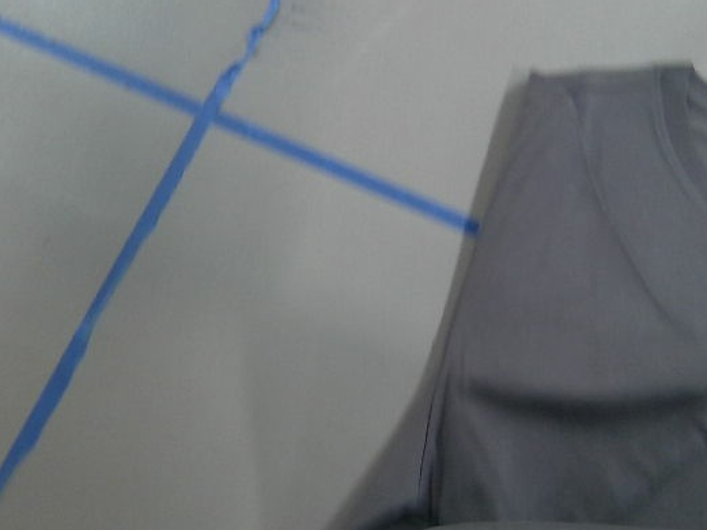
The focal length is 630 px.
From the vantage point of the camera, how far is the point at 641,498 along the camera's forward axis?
1.085ft

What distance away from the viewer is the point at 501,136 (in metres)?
0.384

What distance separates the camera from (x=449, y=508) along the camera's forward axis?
1.056 feet

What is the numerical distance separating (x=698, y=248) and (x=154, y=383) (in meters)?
0.320

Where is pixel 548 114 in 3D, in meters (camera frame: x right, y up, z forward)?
(0.122, 0.094, 0.390)

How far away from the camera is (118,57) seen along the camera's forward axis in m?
0.378

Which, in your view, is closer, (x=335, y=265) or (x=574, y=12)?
(x=335, y=265)

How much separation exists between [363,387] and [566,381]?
11.2 centimetres

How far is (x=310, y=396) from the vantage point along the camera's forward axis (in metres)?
0.332

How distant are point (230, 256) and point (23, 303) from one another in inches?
4.26

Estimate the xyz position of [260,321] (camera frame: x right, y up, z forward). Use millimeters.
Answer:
(-50, -30, 341)

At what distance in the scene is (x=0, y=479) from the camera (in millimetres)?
310

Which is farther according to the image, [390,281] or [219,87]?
[219,87]

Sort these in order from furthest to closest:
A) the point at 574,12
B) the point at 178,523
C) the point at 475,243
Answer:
the point at 574,12 → the point at 475,243 → the point at 178,523

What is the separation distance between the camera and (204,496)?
31.5 centimetres

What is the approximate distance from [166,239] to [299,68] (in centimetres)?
13.2

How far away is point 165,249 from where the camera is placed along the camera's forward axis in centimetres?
34.8

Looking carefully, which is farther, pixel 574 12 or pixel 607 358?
pixel 574 12

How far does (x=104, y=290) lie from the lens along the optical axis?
1.113 feet

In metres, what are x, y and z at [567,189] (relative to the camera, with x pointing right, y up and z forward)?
(0.129, 0.045, 0.377)

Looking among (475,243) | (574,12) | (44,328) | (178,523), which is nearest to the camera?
(178,523)

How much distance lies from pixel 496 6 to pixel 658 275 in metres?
0.200

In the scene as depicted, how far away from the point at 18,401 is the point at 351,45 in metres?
0.274
